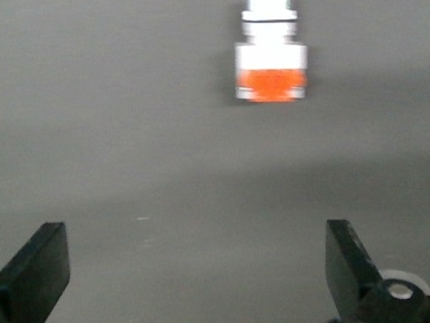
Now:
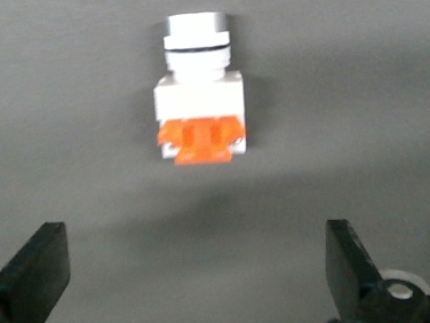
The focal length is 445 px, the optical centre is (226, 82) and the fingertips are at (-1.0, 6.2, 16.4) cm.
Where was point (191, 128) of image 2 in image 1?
[262, 76]
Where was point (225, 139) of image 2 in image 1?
[288, 86]
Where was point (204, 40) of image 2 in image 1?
[278, 15]
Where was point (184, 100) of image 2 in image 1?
[261, 56]
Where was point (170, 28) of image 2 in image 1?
[250, 5]
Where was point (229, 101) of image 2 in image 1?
[294, 58]
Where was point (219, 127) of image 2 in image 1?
[283, 77]
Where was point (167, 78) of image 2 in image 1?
[247, 42]
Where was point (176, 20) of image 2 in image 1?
out of view
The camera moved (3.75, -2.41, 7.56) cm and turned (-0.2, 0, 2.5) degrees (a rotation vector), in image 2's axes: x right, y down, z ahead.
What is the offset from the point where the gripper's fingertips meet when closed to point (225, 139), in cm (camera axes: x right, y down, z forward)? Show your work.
Same point in image 1: (288, 86)
Lens distortion: small
With the camera's turn undone = (288, 86) rotated by (0.2, 0, -2.5) degrees = (288, 82)
Shift in x = 288 - 225 = 63 px
Pixels from centre = 288 - 226 = 62 px
Depth = (focal length * move right - pixels from centre * move ahead) / shift = (445 * 3.75 - 62 * 7.56) / 63 = (1668.75 - 468.72) / 63 = 1200.03 / 63 = 19.0 cm
Right of the camera = (x - centre x) * depth / focal length = (225 - 226) * 19.0 / 445 = 0.0 cm
Down from the camera = (y - centre y) * depth / focal length = (139 - 82) * 19.0 / 445 = 2.4 cm
Offset = (right, down, depth) - fingertips = (0.0, 2.4, 19.0) - (-1.0, 6.2, 16.4) = (1.0, -3.8, 2.6) cm
Between the fingers? no
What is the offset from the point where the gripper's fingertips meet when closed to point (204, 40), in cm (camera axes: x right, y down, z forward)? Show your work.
Same point in image 1: (278, 15)
Lens distortion: small
With the camera's turn undone = (278, 15) rotated by (0.2, 0, -2.5) degrees = (275, 11)
Shift in x = 275 - 204 = 71 px
Pixels from centre = 275 - 226 = 49 px
Depth = (focal length * move right - pixels from centre * move ahead) / shift = (445 * 3.75 - 49 * 7.56) / 71 = (1668.75 - 370.44) / 71 = 1298.31 / 71 = 18.3 cm
Right of the camera = (x - centre x) * depth / focal length = (204 - 226) * 18.3 / 445 = -0.9 cm
Down from the camera = (y - centre y) * depth / focal length = (40 - 82) * 18.3 / 445 = -1.7 cm
Offset = (right, down, depth) - fingertips = (-0.9, -1.7, 18.3) - (-1.0, 6.2, 16.4) = (0.1, -7.9, 1.9) cm
Between the fingers? no
